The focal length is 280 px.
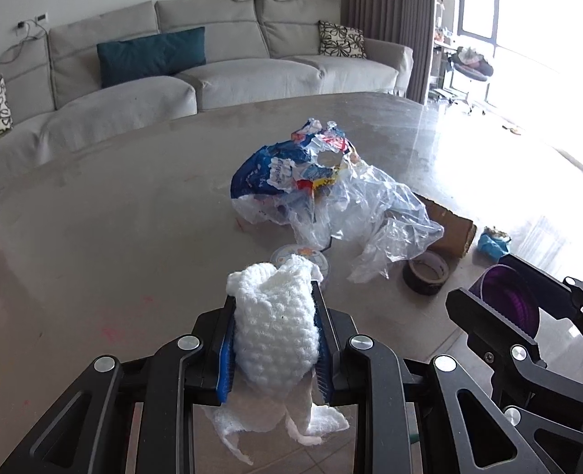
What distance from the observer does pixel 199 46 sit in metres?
1.27

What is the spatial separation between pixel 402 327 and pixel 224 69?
1.42m

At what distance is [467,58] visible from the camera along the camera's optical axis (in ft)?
7.43

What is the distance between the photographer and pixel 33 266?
23.6cm

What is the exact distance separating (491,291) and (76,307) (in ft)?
1.09

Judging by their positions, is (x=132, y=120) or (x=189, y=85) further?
(x=189, y=85)

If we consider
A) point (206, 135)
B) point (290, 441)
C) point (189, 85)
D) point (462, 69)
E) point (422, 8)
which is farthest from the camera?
point (462, 69)

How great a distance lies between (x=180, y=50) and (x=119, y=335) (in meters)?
1.58

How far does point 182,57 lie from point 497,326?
1.70 metres

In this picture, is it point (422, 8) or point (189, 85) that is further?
point (422, 8)

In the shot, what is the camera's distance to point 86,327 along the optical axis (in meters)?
0.20

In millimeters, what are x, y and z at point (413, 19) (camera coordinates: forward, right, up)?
(1559, 1019, 1699)

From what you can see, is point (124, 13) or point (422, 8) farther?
point (422, 8)

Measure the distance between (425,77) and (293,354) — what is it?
2.40 metres

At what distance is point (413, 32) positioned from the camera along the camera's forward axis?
163.6 centimetres

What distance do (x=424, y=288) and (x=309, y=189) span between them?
15.0cm

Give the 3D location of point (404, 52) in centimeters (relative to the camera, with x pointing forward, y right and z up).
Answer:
(159.7, 85.4, 132.2)

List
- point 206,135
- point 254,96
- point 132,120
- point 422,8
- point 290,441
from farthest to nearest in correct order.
point 422,8
point 254,96
point 132,120
point 206,135
point 290,441

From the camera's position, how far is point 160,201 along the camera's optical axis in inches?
13.43

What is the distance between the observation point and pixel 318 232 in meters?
0.28

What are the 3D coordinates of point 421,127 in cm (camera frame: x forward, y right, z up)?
(60.9, 32.9, 26.8)

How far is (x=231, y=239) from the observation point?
295mm

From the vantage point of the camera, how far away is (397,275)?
0.872 feet
